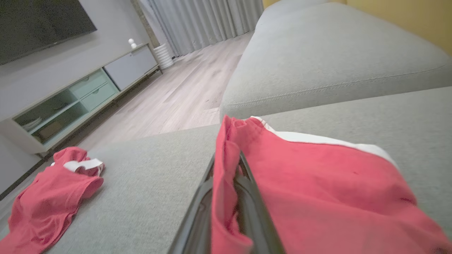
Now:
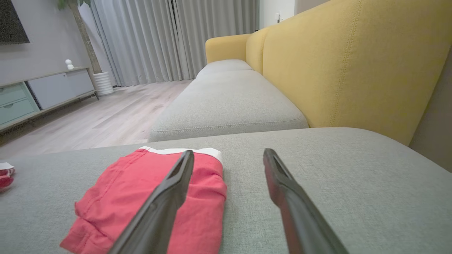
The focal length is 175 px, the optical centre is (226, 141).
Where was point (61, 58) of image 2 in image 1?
[125, 38]
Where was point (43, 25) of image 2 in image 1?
[103, 8]
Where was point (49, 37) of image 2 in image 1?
[111, 20]
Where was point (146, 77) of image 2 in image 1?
[200, 41]
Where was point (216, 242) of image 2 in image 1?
out of view
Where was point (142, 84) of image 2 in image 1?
[198, 50]
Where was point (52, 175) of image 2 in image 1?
[137, 173]
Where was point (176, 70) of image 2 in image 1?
[228, 26]
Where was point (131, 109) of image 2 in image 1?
[192, 78]
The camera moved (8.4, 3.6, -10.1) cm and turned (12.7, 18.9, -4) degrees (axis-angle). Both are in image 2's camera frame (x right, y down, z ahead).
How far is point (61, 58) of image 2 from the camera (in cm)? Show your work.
Match in image 1: (125, 38)
Lens distortion: too large to triangulate
Depth by eye ≈ 235.3 cm
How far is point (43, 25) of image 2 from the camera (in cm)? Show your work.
Match in image 1: (103, 8)
Lens distortion: too large to triangulate
Depth by eye ≈ 208.9 cm
